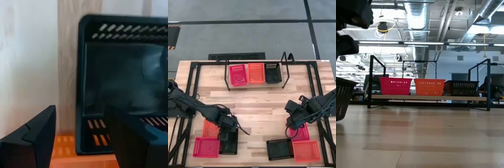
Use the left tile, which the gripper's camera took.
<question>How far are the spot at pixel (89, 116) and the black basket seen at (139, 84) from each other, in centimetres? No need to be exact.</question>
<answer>7</answer>
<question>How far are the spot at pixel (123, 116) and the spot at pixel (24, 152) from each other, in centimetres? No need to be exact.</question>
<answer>6</answer>
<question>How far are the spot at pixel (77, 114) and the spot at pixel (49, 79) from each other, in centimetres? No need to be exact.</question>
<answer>6</answer>
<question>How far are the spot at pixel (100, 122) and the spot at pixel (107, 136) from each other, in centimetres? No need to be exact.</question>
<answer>2</answer>
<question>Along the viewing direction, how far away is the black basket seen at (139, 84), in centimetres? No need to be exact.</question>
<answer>19</answer>
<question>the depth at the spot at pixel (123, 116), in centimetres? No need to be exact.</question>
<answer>9</answer>
